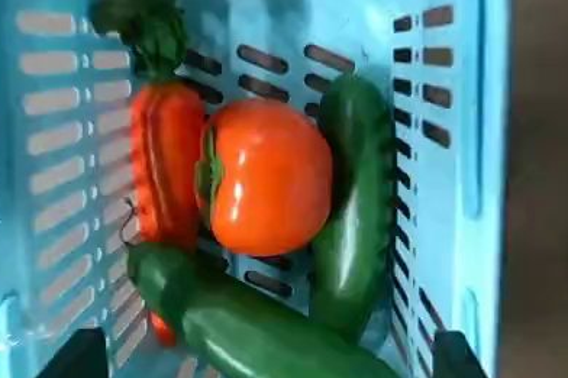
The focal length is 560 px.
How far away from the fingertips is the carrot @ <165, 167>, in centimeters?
The gap is 18.0 cm.
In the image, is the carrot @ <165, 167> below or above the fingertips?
The carrot @ <165, 167> appears above the fingertips in the image.
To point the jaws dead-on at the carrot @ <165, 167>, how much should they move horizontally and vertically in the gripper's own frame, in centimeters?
It's 7.0 cm left and 2.0 cm up.
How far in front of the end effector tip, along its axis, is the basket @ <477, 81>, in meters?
About 0.050 m, forward only.
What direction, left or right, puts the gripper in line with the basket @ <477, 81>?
I'd say right.
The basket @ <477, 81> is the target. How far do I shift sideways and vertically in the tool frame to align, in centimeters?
Move 6.9 cm right and 7.0 cm up.
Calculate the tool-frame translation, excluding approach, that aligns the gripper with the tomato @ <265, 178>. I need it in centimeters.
It's 1.1 cm left and 2.2 cm up.
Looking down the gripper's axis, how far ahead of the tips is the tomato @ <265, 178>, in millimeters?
121 mm more.
